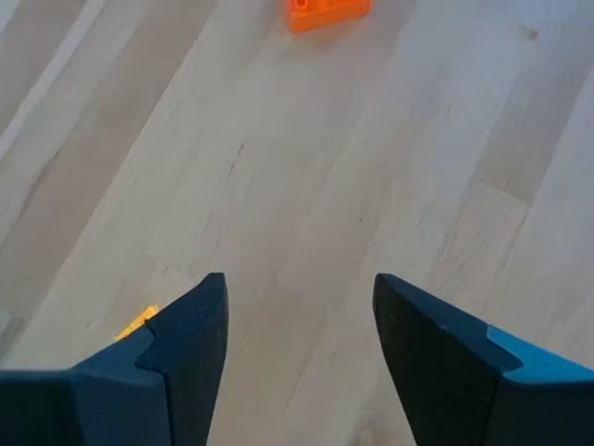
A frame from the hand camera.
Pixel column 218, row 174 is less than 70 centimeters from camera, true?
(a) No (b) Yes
(b) Yes
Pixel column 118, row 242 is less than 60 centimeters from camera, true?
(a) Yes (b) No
(a) Yes
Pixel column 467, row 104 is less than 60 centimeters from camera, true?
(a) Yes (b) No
(a) Yes
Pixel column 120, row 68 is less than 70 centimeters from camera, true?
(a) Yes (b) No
(a) Yes
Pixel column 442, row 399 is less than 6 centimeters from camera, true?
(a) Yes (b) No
(b) No
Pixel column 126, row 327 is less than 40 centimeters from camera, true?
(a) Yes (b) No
(a) Yes
